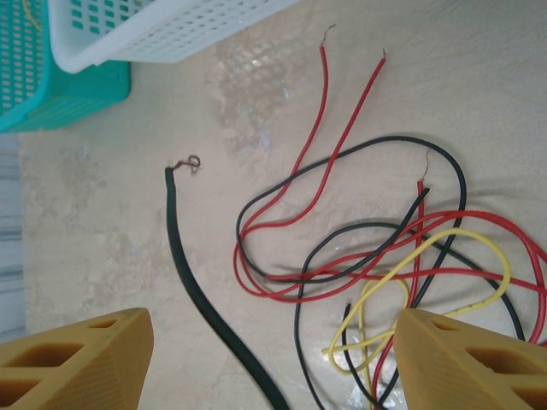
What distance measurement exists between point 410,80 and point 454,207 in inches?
3.49

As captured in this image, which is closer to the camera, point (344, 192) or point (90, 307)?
point (344, 192)

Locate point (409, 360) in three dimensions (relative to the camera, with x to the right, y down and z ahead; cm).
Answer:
(3.5, 4.0, 8.5)

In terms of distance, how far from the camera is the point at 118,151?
0.42 metres

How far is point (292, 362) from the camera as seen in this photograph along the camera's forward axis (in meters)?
0.28

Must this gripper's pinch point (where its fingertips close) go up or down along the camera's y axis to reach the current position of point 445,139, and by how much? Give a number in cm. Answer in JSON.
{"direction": "up", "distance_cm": 7.4}

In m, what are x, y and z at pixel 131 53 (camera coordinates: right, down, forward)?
(-0.119, -0.127, 0.284)

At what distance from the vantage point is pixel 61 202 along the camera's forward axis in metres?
0.51

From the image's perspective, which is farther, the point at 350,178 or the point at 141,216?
the point at 141,216

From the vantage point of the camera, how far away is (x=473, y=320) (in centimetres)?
20.3

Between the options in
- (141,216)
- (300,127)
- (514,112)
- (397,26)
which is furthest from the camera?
(141,216)

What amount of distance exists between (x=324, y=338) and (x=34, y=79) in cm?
54.5

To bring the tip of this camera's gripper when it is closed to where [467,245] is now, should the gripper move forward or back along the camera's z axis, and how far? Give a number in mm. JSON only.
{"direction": "forward", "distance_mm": 112}

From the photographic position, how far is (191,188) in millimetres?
345

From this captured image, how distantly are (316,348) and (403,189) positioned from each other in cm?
14.0

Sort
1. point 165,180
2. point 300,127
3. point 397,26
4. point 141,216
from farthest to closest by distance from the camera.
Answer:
point 141,216
point 165,180
point 300,127
point 397,26

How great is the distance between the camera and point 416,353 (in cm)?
8.2

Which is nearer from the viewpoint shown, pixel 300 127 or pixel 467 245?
pixel 467 245

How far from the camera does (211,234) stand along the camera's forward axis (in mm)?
328

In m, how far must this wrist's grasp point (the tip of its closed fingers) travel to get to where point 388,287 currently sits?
0.16

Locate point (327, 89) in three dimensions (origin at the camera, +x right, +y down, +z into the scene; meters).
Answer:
(0.043, -0.087, 0.258)

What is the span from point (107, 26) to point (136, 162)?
0.476ft

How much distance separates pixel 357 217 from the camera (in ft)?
0.80

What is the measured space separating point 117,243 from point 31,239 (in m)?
0.27

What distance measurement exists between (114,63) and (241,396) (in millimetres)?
373

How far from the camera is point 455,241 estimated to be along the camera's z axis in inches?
8.23

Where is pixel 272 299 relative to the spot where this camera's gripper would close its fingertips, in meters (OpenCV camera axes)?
(0.000, 0.049, 0.194)
